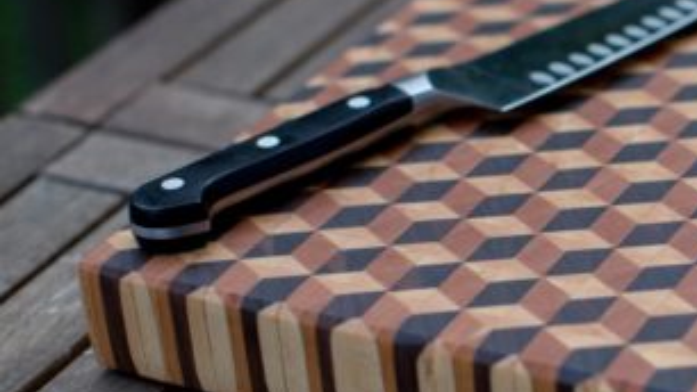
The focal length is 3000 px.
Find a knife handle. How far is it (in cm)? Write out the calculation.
Location: (260, 167)
Opposite edges: (133, 229), (411, 94)
Apparent size = √((411 - 133)² + (229 - 94)²) = 309 px
Real size ≈ 9.8 cm
Distance from the camera = focal length × real size / apparent size = 3000 × 9.8 / 309 = 95.1 cm
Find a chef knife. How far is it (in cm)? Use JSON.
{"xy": [415, 103], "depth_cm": 100.1}
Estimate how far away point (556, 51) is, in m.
1.049
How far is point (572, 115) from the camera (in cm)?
101.7
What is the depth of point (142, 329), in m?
0.934
